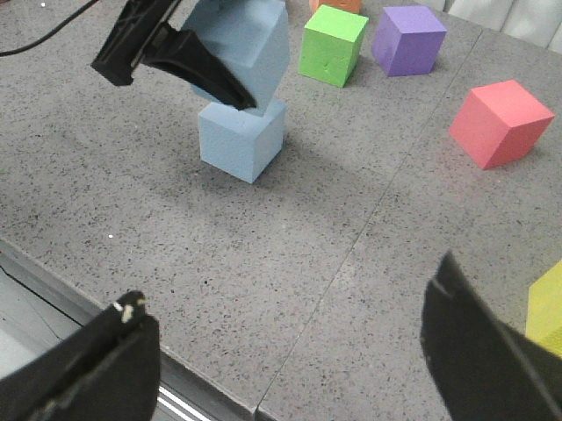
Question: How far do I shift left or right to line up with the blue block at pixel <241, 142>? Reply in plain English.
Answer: From here, 38 mm left.

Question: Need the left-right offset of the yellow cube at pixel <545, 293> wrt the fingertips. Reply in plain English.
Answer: I'd say 204 mm right.

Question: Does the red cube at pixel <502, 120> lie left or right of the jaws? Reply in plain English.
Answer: right

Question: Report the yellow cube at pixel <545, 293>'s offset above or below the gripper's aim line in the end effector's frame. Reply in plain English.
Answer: Move 116 mm down.

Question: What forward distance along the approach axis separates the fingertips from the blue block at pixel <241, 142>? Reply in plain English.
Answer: Approx. 277 mm.

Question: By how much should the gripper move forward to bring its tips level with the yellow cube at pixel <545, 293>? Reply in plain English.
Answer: About 197 mm.

